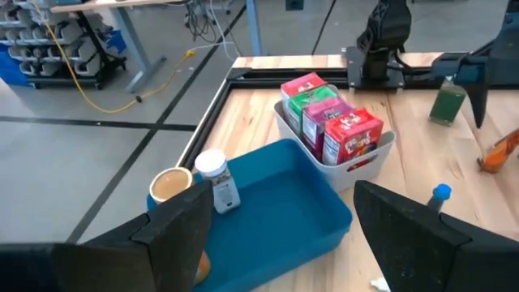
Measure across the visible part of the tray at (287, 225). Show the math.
True size ≈ 18.9 cm
Opposite edges: (228, 163), (283, 273)
Apparent size = sqrt((283 - 228)^2 + (273 - 163)^2) = 123 px
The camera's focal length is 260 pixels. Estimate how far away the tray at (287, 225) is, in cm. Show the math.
Distance from the camera = focal length * true size / apparent size = 260 * 18.9 / 123 = 40.0 cm
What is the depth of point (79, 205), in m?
1.60
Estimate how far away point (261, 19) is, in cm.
339.4
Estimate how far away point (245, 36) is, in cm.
314.0
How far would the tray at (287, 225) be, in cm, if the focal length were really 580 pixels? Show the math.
Distance from the camera = focal length * true size / apparent size = 580 * 18.9 / 123 = 89.1 cm
